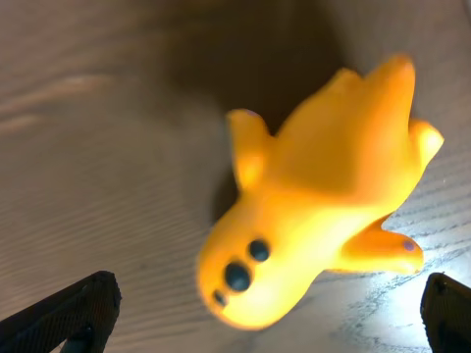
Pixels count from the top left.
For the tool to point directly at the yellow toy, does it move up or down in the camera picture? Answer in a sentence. Pointing the TCP at the yellow toy means moving it in the image up.
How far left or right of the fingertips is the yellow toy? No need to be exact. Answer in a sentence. The left/right displacement of the yellow toy relative to the tool tip is 1 inch right.
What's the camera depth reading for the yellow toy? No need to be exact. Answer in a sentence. The scene depth at the yellow toy is 5 inches.
